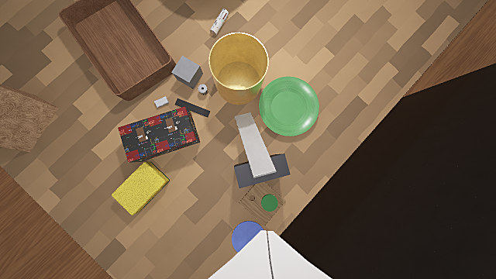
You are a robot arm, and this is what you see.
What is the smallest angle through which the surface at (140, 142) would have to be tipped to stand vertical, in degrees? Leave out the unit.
90
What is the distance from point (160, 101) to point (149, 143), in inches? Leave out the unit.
5
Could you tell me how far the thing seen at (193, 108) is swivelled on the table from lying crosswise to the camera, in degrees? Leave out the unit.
21
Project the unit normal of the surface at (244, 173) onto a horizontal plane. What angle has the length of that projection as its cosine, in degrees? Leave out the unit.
90
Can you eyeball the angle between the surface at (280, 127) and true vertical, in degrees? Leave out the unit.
64
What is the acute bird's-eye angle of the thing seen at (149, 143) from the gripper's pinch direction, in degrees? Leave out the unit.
21
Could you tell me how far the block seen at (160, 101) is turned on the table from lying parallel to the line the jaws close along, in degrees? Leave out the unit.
28
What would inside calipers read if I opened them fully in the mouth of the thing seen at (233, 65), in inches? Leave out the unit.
5
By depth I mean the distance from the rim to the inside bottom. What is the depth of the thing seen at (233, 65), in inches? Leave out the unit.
5
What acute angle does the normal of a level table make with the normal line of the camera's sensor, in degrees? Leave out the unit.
6
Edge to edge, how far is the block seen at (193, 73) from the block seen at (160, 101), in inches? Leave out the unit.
2
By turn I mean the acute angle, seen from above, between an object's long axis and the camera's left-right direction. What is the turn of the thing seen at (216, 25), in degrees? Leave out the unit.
61
